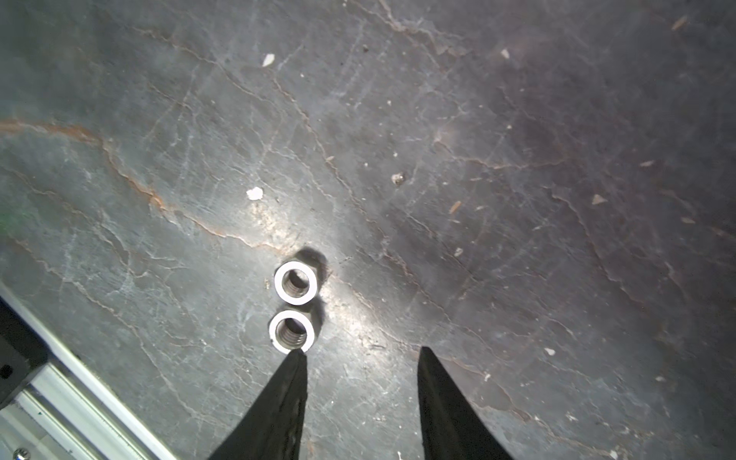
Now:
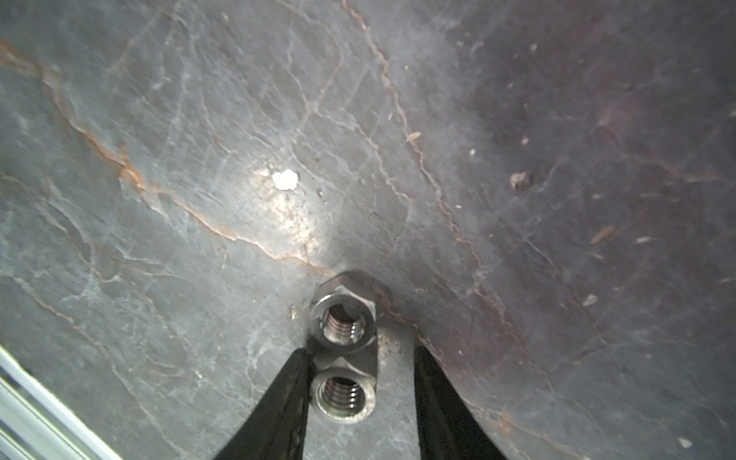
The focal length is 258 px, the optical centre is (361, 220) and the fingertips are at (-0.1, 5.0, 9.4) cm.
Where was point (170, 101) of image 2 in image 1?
[181, 152]
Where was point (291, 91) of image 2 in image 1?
[254, 140]
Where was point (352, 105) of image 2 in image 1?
[291, 144]
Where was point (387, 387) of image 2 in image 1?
[337, 333]
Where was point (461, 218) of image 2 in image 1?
[366, 206]
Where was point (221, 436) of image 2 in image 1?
[222, 392]
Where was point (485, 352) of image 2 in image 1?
[399, 297]
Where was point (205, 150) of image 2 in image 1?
[203, 180]
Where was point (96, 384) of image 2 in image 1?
[128, 360]
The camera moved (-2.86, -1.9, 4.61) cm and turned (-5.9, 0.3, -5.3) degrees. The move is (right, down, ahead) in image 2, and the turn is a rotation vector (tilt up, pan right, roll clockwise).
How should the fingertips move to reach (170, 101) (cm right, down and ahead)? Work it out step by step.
Same point in image 1: (181, 152)
Lens distortion: small
Without the rotation = (181, 152) rotated by (5.9, -0.3, 5.3) degrees = (181, 105)
Disparity in x = 181 - 170 = 11 px
Pixels from centre = 181 - 361 = -180 px
Depth = (focal length * move right - pixels from centre * move ahead) / disparity = (258 * (-2.86) - (-180) * 4.61) / 11 = (-737.88 - (-829.8)) / 11 = 91.92 / 11 = 8.4 cm
Right of the camera ~ -6.2 cm
Down from the camera ~ -3.6 cm
Offset = (right, down, depth) - fingertips = (-6.2, -3.6, 8.4) - (-0.1, 5.0, 9.4) = (-6.1, -8.6, -1.0) cm
Would the fingertips close on that exact spot? no
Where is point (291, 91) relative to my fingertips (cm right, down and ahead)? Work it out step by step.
Same point in image 1: (254, 140)
Lens distortion: small
Without the rotation = (254, 140) rotated by (5.9, -0.3, 5.3) degrees = (257, 99)
Disparity in x = 257 - 291 = -34 px
Pixels from centre = 257 - 361 = -104 px
Depth = (focal length * move right - pixels from centre * move ahead) / disparity = (258 * (-2.86) - (-104) * 4.61) / (-34) = (-737.88 - (-479.44)) / (-34) = -258.44 / (-34) = 7.6 cm
Right of the camera ~ -2.1 cm
Down from the camera ~ -3.5 cm
Offset = (right, down, depth) - fingertips = (-2.1, -3.5, 7.6) - (-0.1, 5.0, 9.4) = (-2.0, -8.5, -1.8) cm
Would the fingertips close on that exact spot? no
